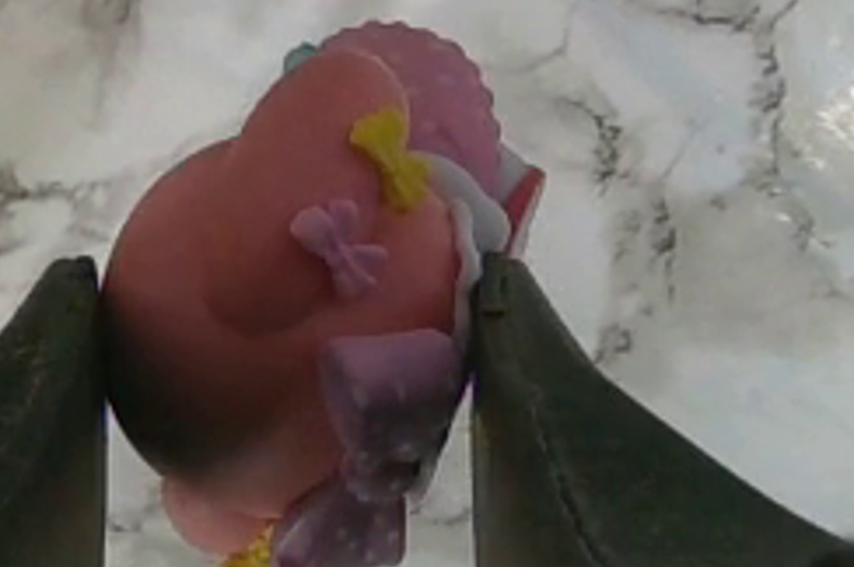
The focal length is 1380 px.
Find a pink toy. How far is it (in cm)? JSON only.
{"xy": [295, 271], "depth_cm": 12.9}
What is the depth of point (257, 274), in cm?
12.9
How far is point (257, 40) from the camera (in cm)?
28.2
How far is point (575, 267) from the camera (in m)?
0.28
